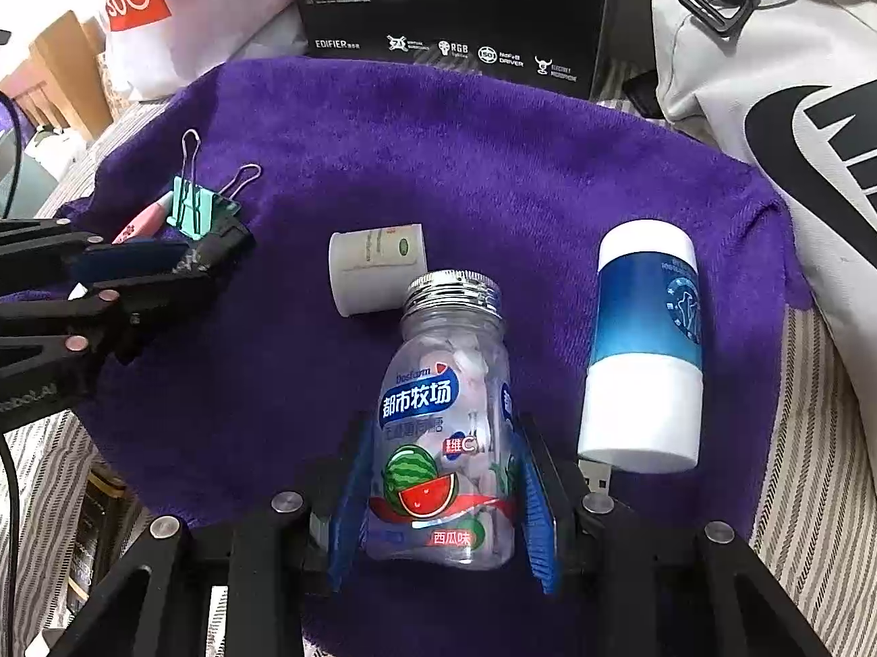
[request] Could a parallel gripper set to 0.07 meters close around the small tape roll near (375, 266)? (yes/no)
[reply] Yes
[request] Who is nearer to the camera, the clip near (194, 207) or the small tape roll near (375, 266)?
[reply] The small tape roll
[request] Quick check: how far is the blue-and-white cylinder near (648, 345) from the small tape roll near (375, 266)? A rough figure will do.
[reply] 0.08 meters
